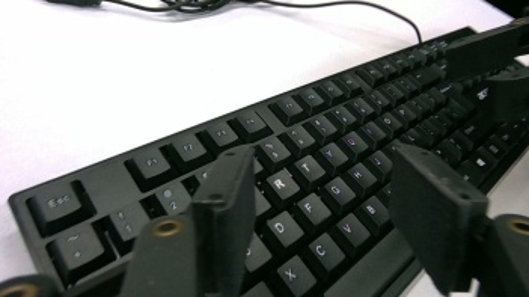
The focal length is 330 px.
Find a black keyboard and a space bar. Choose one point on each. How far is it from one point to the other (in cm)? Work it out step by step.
Black keyboard: at (333, 266), depth ≈ 14.4 cm
Space bar: at (353, 293), depth ≈ 14.0 cm
Difference in the image plane ≈ 1.3 cm
Depth difference = 14.4 - 14.0 = 0.4 cm
Total distance = √(difference in the image plane² + depth difference²) = √(1.3² + 0.4²) = 1.4 cm
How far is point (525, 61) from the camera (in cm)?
38.4
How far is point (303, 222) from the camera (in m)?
0.157
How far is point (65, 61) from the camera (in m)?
0.206
